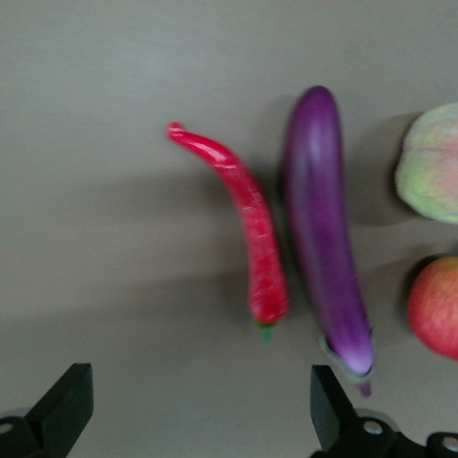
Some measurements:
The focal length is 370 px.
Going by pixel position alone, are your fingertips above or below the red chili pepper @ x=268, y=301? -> Below.
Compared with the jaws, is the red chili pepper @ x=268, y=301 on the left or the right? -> Right.
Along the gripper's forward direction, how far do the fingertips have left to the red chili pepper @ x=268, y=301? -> ~0.112 metres.
